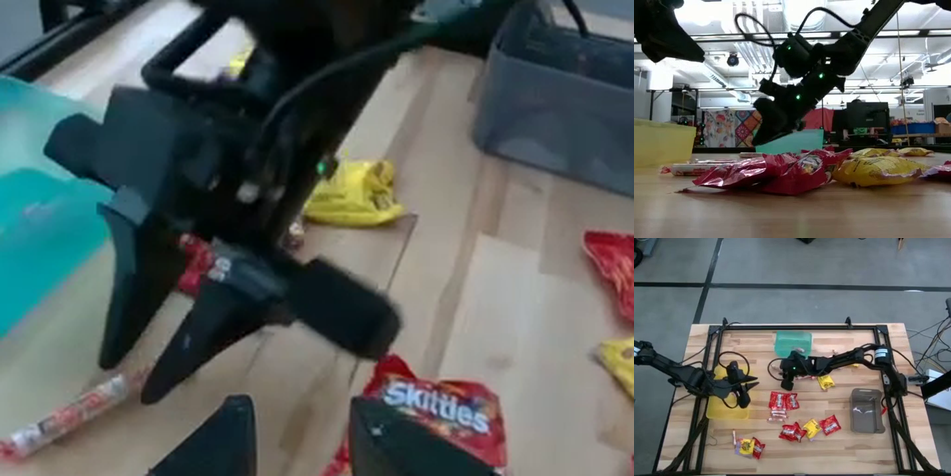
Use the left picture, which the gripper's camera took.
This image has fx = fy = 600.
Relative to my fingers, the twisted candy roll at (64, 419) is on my left.
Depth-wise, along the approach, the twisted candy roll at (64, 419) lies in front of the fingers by 17.2 cm.
